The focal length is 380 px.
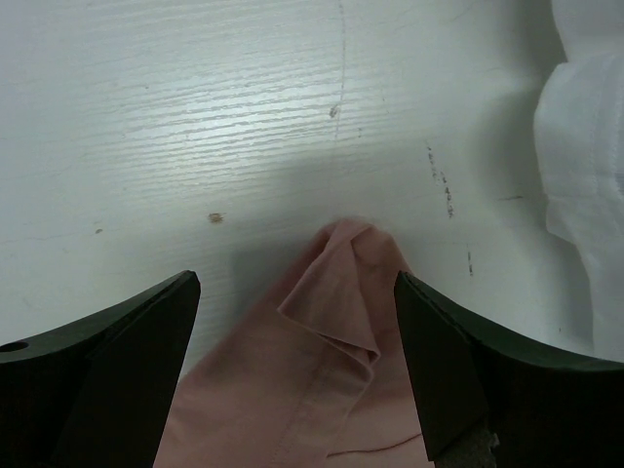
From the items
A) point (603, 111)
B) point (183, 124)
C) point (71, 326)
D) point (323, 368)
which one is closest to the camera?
point (71, 326)

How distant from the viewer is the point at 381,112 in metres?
0.174

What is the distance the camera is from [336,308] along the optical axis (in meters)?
0.169

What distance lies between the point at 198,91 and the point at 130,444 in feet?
0.456

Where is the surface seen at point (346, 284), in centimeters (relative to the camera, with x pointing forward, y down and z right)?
(17.2, 2.0, 1.5)

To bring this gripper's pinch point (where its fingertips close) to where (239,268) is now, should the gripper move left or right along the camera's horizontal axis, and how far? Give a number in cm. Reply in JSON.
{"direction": "left", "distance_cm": 2.9}

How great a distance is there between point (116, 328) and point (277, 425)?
0.464 feet

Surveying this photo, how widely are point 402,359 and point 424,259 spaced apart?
0.054m

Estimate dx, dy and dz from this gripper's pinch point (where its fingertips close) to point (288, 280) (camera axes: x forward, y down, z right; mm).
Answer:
(35, 3, -5)

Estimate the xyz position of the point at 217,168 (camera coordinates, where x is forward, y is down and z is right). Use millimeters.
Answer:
(176, -33, -44)

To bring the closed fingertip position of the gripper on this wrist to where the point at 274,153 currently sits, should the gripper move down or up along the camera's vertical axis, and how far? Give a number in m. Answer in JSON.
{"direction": "up", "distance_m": 0.056}

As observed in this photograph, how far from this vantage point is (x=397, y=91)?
6.80 inches

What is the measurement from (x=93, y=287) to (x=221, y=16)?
13.9 cm

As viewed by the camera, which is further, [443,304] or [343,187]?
[343,187]

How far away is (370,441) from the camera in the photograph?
0.685ft

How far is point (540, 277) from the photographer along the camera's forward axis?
19.4 cm

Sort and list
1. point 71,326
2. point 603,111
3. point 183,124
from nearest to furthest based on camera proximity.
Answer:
point 71,326 < point 603,111 < point 183,124

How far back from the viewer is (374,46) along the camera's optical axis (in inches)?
6.63

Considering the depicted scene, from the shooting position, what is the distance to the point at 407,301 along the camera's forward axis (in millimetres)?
134

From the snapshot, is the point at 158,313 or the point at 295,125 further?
the point at 295,125

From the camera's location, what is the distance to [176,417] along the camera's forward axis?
19.9cm

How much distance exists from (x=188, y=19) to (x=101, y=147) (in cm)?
6.8

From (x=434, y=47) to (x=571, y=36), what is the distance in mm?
55

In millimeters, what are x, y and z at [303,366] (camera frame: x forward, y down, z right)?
(196, 65, -4)

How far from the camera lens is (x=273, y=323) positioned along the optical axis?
0.189 meters

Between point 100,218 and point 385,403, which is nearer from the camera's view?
point 100,218

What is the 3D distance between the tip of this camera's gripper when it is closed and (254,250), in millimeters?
43
